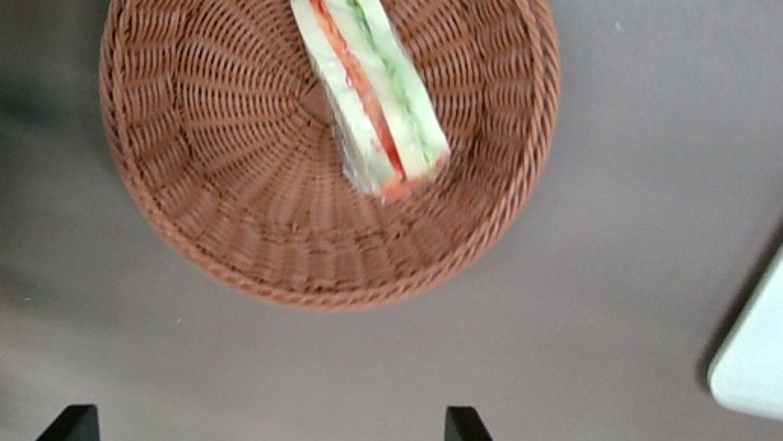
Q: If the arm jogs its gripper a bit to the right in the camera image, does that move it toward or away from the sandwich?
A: Toward
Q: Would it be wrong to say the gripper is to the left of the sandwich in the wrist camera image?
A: No
